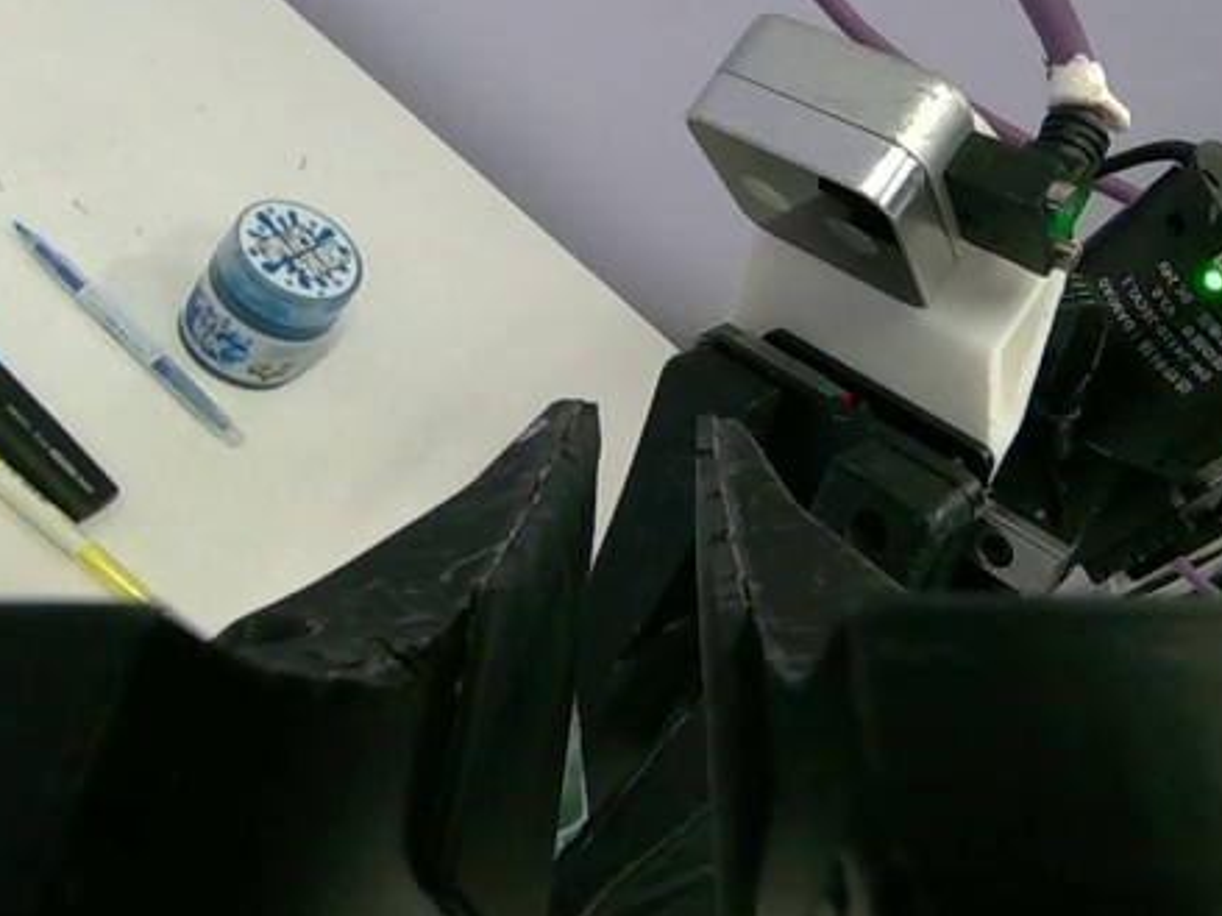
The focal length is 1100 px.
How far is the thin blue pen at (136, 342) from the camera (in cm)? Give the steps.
Actual size ≈ 14.4 cm
Edges: (15, 227), (239, 440)
Size in pixels = √((239 − 15)² + (440 − 227)²) = 309 px
Depth = focal length × actual size / size in pixels = 1100 × 14.4 / 309 = 51.3 cm
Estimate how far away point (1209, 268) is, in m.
0.215
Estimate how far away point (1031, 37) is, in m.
0.669
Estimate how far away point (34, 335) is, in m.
0.478
